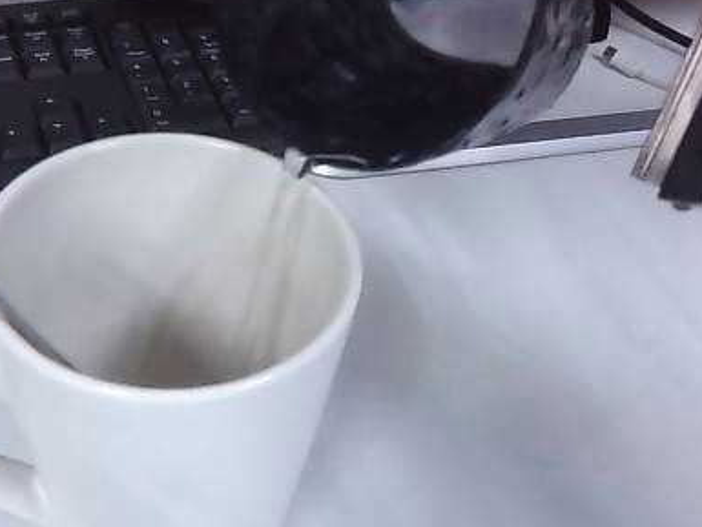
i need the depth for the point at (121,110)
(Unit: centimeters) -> Maybe 36.7cm.
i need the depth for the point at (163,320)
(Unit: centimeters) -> Maybe 24.7cm.
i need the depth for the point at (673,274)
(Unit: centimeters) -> Maybe 38.9cm.
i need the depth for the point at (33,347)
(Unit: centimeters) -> Maybe 16.0cm.
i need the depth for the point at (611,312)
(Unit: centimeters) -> Maybe 36.5cm.
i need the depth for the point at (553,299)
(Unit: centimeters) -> Maybe 36.5cm.
